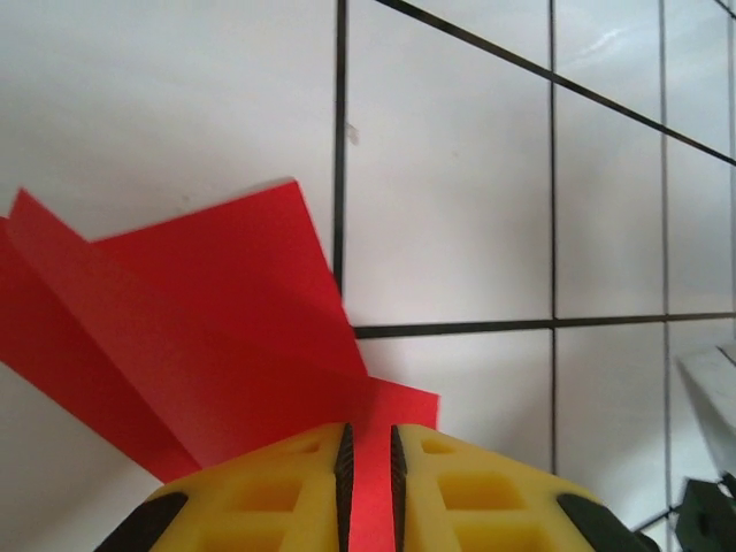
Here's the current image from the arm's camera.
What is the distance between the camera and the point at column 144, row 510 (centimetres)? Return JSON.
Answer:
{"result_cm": 6.1}
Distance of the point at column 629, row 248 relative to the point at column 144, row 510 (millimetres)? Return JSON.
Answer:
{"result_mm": 225}
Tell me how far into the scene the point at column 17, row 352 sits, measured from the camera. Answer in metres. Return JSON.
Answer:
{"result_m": 0.085}
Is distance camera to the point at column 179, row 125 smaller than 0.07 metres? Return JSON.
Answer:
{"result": false}
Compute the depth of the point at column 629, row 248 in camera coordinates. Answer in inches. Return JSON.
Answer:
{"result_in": 8.5}
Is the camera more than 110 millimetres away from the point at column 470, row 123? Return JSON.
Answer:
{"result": true}
